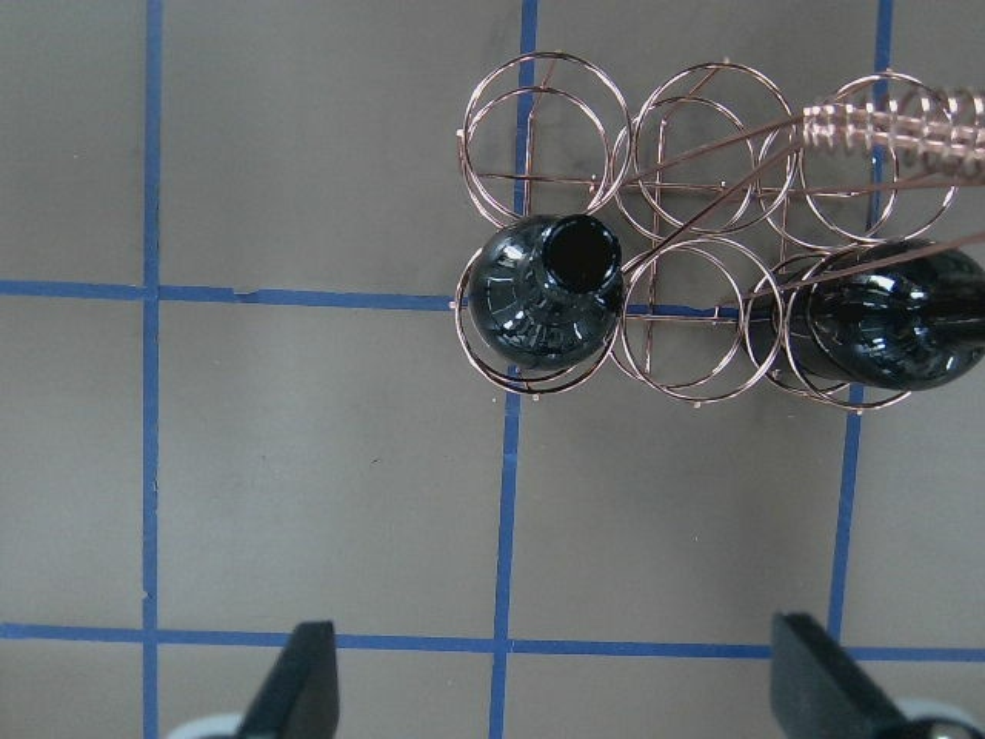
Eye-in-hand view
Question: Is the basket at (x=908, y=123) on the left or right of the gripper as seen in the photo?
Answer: Easy: right.

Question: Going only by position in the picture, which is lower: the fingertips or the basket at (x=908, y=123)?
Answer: The fingertips are lower in the picture.

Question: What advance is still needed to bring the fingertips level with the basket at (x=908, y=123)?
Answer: 12 millimetres along the approach axis.

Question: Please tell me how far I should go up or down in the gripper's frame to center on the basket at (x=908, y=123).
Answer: Should be 114 millimetres up.

